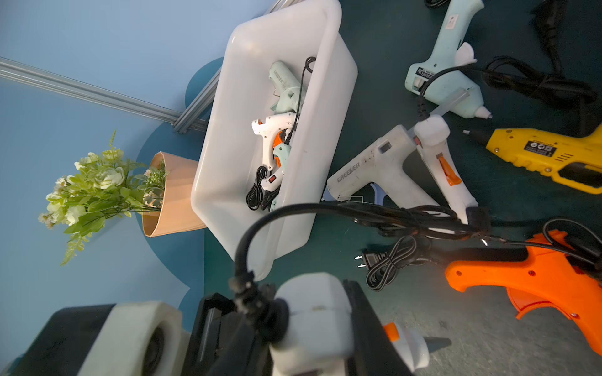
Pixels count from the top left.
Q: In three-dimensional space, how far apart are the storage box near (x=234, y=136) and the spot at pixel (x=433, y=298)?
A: 0.471 metres.
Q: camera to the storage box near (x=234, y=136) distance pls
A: 0.510 metres.
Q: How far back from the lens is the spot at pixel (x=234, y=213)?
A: 0.483 metres.
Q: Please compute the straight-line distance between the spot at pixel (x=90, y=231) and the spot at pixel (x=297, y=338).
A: 0.610 metres.
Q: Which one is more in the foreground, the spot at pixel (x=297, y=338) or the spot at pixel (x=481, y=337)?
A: The spot at pixel (x=297, y=338).
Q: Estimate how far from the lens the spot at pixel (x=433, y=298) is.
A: 0.264 metres.
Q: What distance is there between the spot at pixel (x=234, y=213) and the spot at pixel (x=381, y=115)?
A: 0.359 metres.
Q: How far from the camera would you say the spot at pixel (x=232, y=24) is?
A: 0.501 metres.
